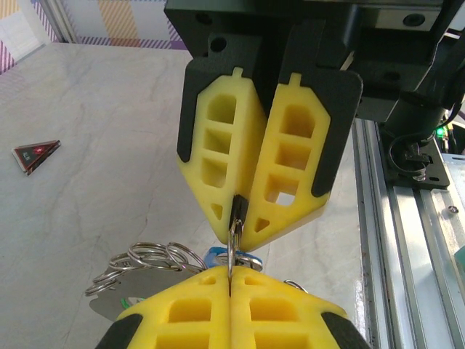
the dark red-edged triangle at (x=30, y=155) left-right relation to gripper: left
forward distance from the gripper tips along the tool axis to the dark red-edged triangle at (x=30, y=155): 30.8 cm
